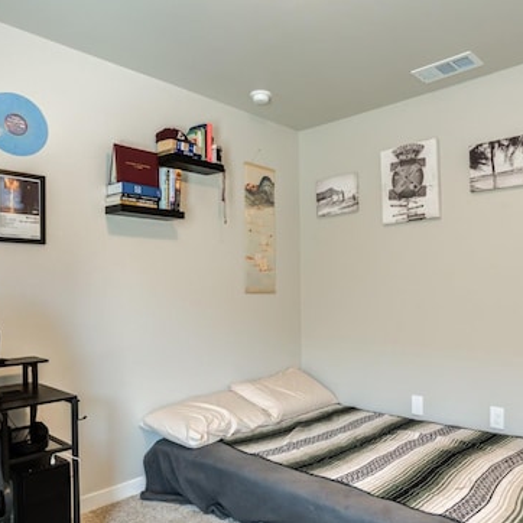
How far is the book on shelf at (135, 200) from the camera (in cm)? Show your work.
Edge pixels: (105, 199), (158, 202)
Actual size: about 28.2 cm
Apparent size = sqrt((158 - 105)^2 + (202 - 199)^2) = 53 px
Focal length: about 490 px
Depth = focal length * actual size / apparent size = 490 * 28.2 / 53 = 260.7 cm
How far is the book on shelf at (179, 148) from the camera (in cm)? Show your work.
Edge pixels: (156, 146), (200, 148)
Actual size: about 24.8 cm
Apparent size = sqrt((200 - 156)^2 + (148 - 146)^2) = 44 px
Depth = focal length * actual size / apparent size = 490 * 24.8 / 44 = 276.2 cm
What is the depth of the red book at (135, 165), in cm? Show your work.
Edge pixels: (112, 167), (159, 166)
Actual size: about 25.1 cm
Apparent size = sqrt((159 - 112)^2 + (167 - 166)^2) = 47 px
Depth = focal length * actual size / apparent size = 490 * 25.1 / 47 = 261.7 cm
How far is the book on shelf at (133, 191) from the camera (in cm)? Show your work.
Edge pixels: (106, 187), (160, 191)
Actual size: about 28.8 cm
Apparent size = sqrt((160 - 106)^2 + (191 - 187)^2) = 54 px
Depth = focal length * actual size / apparent size = 490 * 28.8 / 54 = 261.3 cm
